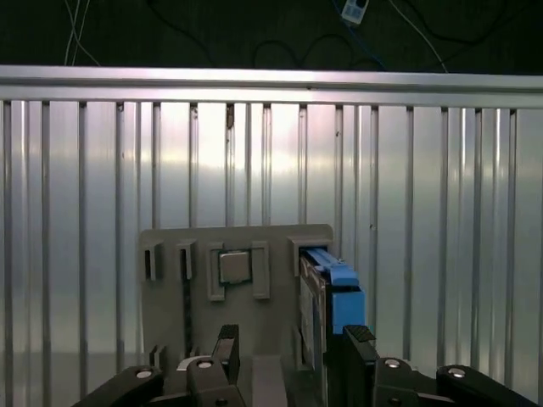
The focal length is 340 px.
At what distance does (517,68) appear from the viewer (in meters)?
1.248

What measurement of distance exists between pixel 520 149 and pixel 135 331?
0.477 m

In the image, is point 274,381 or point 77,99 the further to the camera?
point 77,99

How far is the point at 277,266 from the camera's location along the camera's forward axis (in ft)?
1.184

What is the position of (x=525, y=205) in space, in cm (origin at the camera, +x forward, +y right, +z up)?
(37.9, 29.1, 0.3)

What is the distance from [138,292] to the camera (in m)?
0.365

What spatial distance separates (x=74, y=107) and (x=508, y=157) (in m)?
0.487

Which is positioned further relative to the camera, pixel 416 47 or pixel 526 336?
pixel 416 47

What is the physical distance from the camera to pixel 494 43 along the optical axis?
48.78 inches

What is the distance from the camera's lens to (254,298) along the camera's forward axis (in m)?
0.359

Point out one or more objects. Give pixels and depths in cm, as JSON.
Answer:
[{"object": "chip", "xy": [236, 267], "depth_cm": 35.2}]

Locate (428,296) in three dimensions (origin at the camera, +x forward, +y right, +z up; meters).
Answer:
(0.376, 0.178, -0.099)

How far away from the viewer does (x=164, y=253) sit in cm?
35.7

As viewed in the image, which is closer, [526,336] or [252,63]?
[526,336]

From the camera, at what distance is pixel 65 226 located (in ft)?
1.188

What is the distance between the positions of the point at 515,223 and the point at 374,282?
176mm

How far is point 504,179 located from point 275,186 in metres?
0.260

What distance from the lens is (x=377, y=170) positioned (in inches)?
14.75
